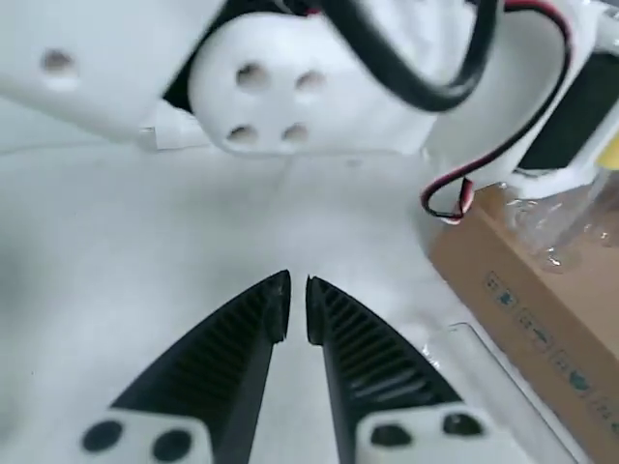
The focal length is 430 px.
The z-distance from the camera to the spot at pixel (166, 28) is 0.062 metres.
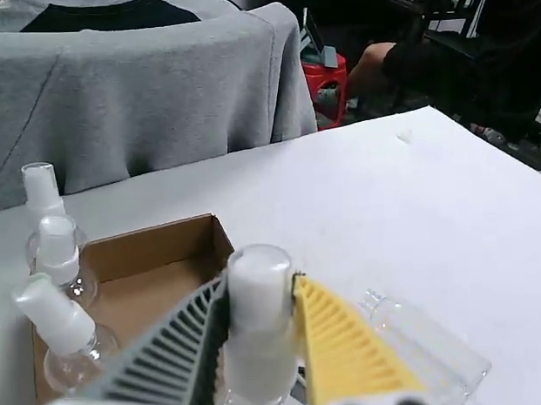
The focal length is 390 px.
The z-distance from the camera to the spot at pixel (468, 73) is 1.590 metres.
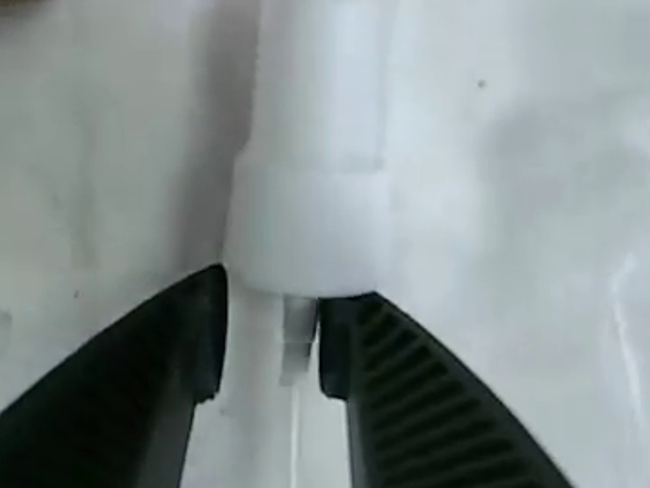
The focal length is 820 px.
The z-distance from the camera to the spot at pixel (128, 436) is 0.100 metres.
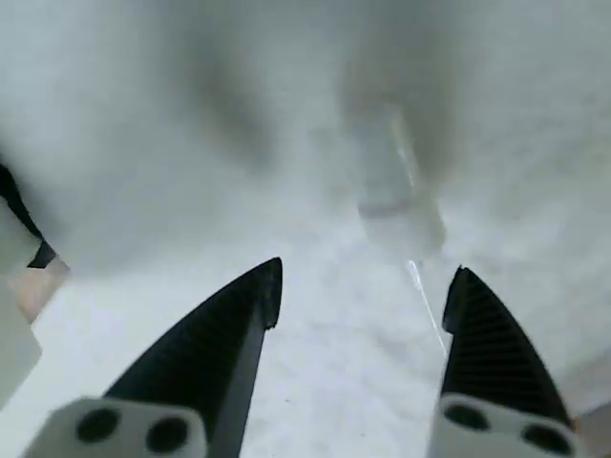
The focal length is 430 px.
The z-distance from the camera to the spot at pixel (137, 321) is 0.191 metres.
